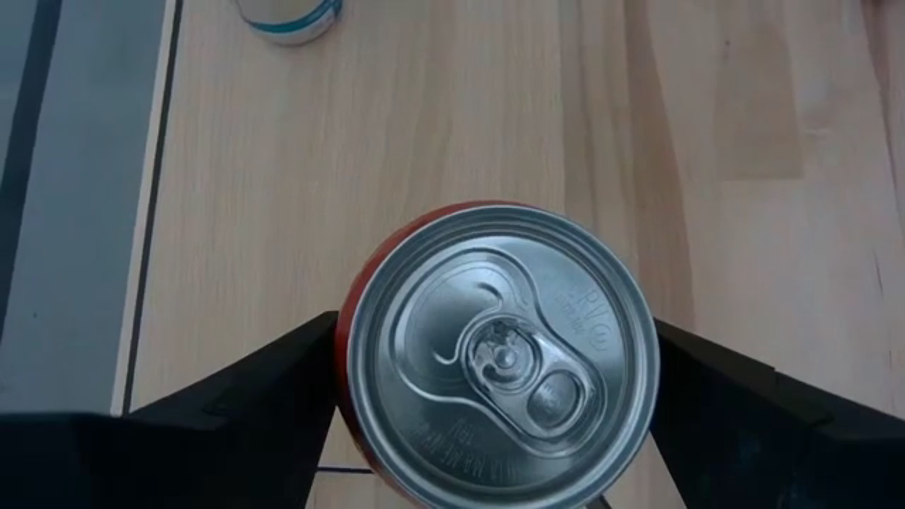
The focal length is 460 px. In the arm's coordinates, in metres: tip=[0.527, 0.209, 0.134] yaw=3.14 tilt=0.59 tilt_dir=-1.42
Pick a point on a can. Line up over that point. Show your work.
Can: pixel (498, 354)
Where the gripper would land: (497, 338)
Offset right in the picture ≈ 0.000 m
Offset up in the picture ≈ -0.005 m
Picture right, in the arm's axes = (cos(yaw), sin(yaw)) = (cos(3.14), sin(3.14)) = (-1.000, 0.002)
Picture up, in the arm's axes = (-sin(yaw), cos(yaw)) = (-0.002, -1.000)
Move = offset right · picture right + offset up · picture up = 0.000 · (-1.000, 0.002) + (-0.005) · (-0.002, -1.000) = (0.000, 0.005) m
Target = tip + move = (0.527, 0.209) + (0.000, 0.005) = (0.527, 0.214) m
Distance to move = √(0.000² + 0.005²) = 0.005 m
Lined up already (within 0.02 m)? 0.005 < 0.02, so yes
